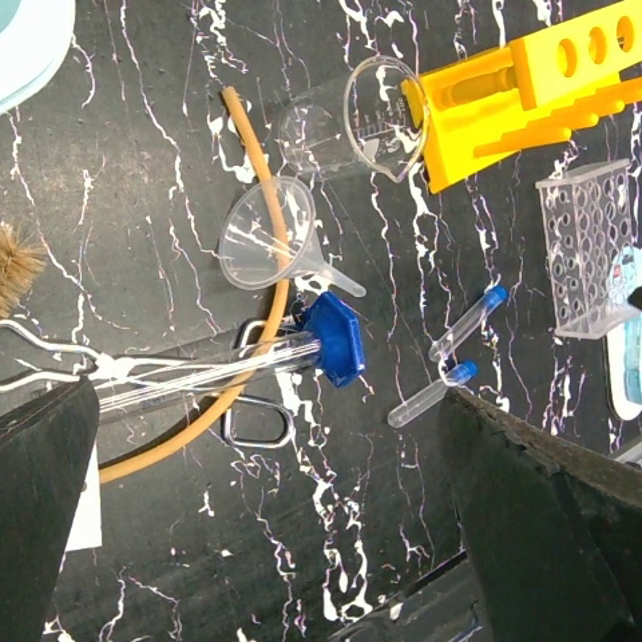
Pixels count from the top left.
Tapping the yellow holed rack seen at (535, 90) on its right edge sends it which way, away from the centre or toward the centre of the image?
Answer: Toward the centre.
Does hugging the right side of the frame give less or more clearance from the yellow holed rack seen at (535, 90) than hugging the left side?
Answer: Less.
